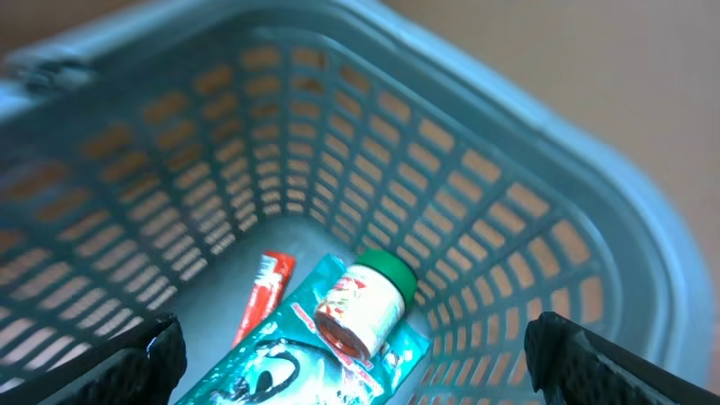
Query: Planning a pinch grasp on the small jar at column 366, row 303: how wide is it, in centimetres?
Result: 6.3 centimetres
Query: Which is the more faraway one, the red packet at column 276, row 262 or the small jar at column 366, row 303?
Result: It would be the red packet.
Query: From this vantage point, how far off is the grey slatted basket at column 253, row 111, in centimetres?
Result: I'd say 26.4 centimetres.
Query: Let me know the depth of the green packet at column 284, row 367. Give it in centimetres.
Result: Approximately 32.5 centimetres.
